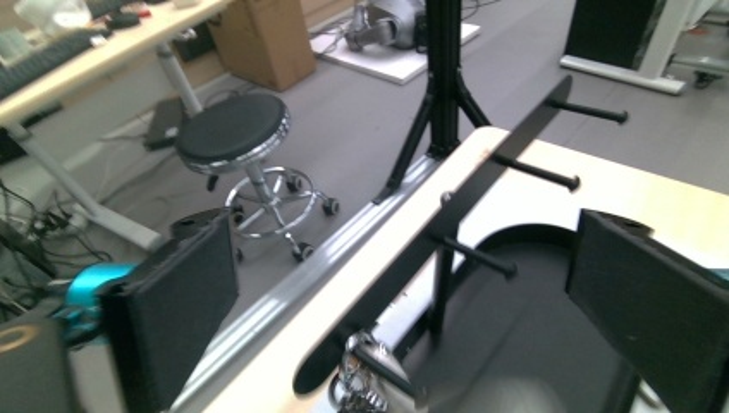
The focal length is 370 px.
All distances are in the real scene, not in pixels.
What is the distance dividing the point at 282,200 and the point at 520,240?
0.984 m

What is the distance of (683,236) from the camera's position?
378mm

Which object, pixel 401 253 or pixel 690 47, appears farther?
pixel 690 47

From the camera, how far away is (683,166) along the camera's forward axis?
4.063 ft

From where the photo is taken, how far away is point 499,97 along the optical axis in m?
1.682

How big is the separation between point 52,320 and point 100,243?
5.407ft

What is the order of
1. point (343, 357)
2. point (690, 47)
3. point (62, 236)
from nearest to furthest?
1. point (343, 357)
2. point (62, 236)
3. point (690, 47)

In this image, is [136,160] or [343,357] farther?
[136,160]

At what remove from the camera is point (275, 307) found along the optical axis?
3.568 feet

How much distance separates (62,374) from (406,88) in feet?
6.240

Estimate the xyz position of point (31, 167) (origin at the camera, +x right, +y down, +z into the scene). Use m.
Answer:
(-1.517, -0.177, 1.687)

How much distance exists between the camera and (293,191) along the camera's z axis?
4.458 ft

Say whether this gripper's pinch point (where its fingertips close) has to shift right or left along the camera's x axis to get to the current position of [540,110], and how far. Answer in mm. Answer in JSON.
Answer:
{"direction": "right", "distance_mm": 99}

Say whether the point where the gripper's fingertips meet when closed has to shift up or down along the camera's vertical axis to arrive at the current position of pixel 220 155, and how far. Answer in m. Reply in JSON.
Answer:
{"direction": "up", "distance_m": 0.133}

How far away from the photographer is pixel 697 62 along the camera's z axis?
1.476 m

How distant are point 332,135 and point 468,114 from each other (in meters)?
0.633

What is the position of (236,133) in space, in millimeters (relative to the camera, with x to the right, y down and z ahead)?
(-335, -192, 974)

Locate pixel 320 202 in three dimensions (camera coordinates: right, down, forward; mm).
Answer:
(-159, -16, 1353)

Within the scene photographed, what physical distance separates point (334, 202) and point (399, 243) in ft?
2.901

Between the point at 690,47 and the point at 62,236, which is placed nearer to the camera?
the point at 62,236

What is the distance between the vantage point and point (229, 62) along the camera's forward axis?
7.183 ft

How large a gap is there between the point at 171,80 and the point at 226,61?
29.35 inches

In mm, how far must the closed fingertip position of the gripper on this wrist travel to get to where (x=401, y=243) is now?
324

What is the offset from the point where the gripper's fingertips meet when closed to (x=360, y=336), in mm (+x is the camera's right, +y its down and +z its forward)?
(-11, 45, 38)

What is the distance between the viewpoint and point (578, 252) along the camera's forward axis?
9.4cm

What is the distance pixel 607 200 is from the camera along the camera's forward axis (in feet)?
1.395

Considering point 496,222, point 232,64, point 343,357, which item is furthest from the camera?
point 232,64
